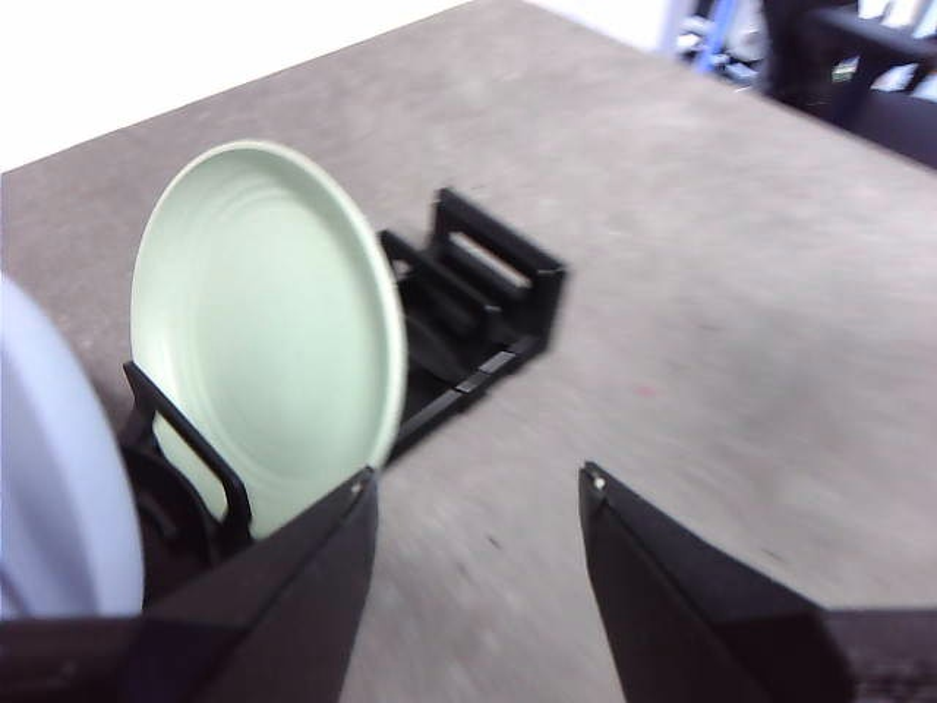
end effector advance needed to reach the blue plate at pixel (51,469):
6.8 centimetres
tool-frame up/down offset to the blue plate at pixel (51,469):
Down 3.6 centimetres
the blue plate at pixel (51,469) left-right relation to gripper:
Left
